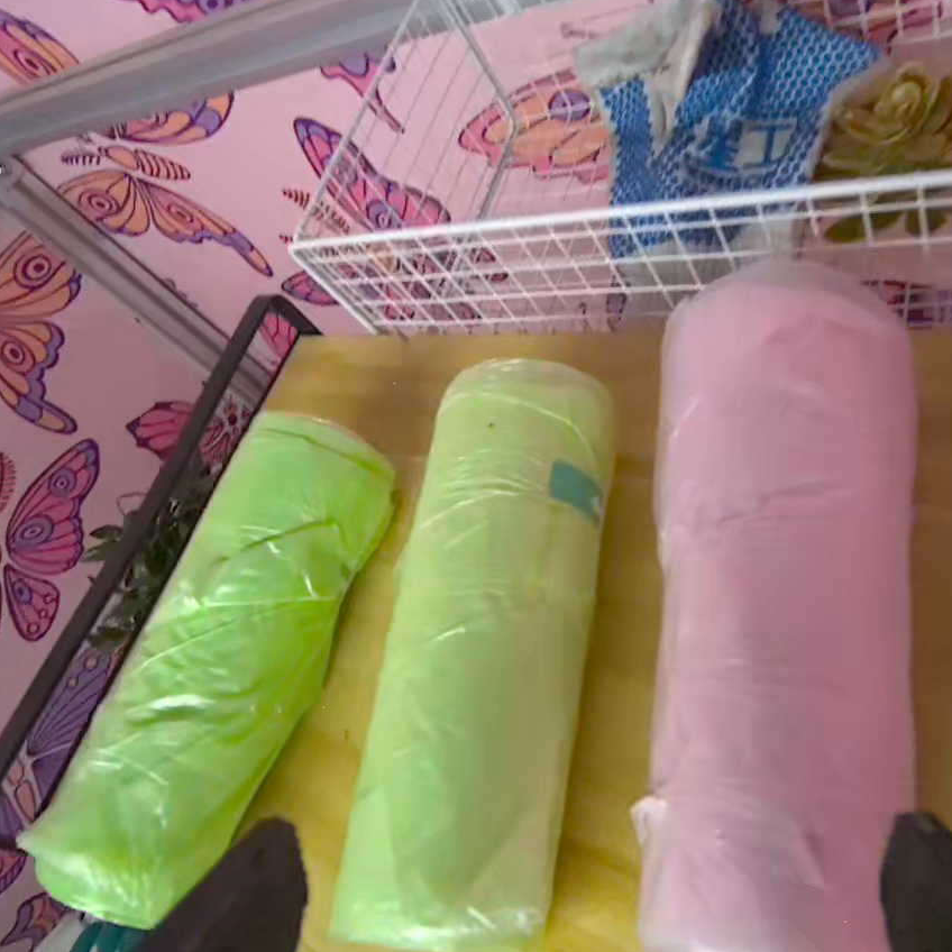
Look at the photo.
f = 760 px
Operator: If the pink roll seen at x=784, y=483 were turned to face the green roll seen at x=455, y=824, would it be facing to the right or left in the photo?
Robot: Left
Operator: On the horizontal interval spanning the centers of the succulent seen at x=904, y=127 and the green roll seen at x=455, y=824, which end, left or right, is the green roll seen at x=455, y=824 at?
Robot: Left
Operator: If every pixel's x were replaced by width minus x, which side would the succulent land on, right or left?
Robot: Left
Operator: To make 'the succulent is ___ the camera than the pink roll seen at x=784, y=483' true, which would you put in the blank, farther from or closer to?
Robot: Farther from
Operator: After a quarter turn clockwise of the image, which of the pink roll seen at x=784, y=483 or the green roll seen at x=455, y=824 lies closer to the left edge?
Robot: The green roll
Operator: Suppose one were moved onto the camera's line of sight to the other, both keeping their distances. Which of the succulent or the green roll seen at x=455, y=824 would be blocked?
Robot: The succulent
